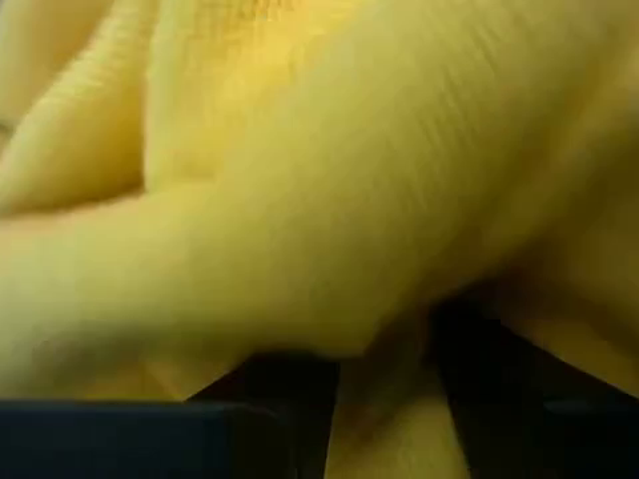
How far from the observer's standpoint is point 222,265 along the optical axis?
0.232ft

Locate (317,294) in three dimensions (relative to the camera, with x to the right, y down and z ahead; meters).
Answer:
(0.000, 0.009, 0.071)

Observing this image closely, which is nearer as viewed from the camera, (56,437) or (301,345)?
(56,437)

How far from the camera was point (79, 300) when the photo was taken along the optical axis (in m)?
0.075

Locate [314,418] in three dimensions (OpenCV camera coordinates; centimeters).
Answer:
(-0.1, 2.8, 6.8)

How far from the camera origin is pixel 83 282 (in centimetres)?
7.5

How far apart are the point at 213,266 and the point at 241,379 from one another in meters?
0.018

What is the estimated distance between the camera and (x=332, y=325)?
2.93 inches

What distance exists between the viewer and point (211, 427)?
0.035 m

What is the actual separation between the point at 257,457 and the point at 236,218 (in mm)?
39

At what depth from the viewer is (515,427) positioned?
63 mm

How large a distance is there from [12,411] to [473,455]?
75 millimetres

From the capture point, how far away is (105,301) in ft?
0.244

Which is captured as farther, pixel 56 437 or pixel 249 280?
pixel 249 280

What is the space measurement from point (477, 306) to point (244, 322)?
53mm

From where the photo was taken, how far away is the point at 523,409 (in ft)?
0.197
